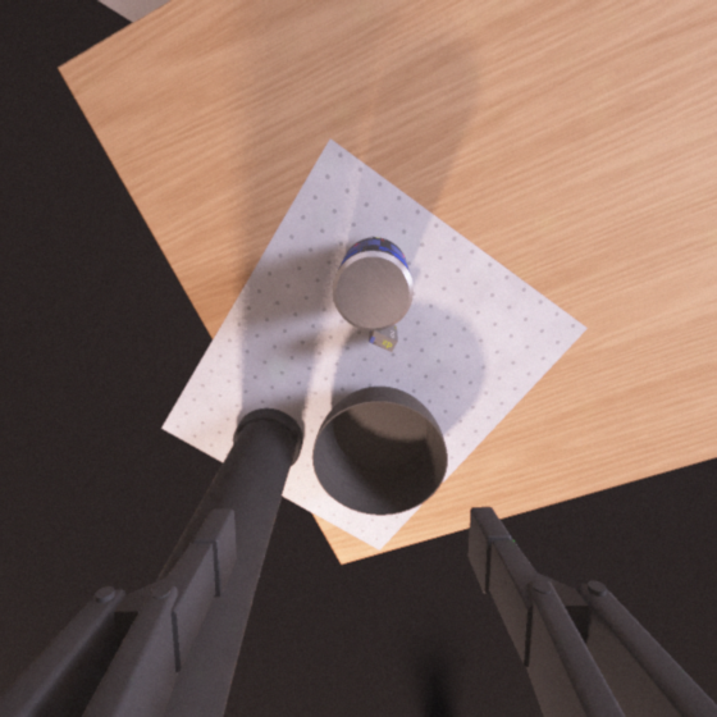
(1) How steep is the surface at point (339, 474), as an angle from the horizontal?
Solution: 76°.
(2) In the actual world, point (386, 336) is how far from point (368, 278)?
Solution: 9.5 cm.
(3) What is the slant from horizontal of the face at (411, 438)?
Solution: 0°.
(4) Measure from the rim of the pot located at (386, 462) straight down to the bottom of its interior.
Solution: 7.1 cm.
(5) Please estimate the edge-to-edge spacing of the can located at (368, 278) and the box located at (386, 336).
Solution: 1.7 cm.
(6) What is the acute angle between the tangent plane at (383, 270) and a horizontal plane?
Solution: 0°.
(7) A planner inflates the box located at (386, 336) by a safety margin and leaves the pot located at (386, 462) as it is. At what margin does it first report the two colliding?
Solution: 4.9 cm.
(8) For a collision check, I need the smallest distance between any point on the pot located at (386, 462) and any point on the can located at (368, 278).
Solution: 9.0 cm.
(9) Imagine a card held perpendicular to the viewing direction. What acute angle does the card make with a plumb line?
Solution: 68°.
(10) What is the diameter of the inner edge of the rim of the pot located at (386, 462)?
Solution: 15.2 cm.
